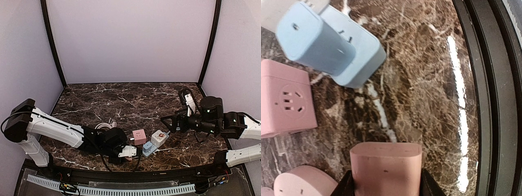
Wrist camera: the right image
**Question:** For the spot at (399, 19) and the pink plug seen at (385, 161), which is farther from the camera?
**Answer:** the spot at (399, 19)

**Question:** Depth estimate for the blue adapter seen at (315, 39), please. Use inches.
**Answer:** roughly 2.4 inches

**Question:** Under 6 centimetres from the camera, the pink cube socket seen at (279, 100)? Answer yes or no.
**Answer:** no

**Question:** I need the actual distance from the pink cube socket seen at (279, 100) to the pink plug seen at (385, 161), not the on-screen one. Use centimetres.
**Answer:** roughly 9.0 centimetres

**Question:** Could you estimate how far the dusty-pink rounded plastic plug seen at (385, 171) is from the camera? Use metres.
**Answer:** roughly 0.072 metres

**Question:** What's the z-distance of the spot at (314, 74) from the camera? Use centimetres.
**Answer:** roughly 13.9 centimetres

